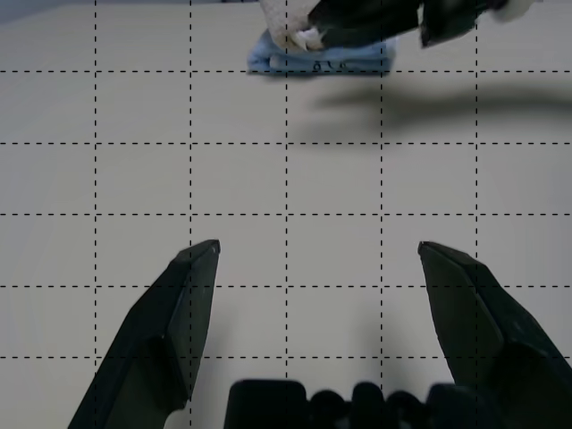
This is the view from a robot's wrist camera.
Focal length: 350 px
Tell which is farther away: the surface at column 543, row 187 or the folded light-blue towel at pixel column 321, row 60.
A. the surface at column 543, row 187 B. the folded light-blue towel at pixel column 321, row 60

B.

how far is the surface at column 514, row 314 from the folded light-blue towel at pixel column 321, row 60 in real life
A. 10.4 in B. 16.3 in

B.

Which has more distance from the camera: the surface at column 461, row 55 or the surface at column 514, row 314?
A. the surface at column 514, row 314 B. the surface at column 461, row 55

B.

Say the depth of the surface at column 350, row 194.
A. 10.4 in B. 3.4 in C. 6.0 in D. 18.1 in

A.

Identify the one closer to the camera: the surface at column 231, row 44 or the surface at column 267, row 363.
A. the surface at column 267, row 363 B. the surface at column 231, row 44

A.

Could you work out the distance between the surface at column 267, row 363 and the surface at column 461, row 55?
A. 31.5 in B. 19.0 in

B.

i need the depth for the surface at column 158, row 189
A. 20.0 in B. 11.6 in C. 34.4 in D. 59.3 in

B.

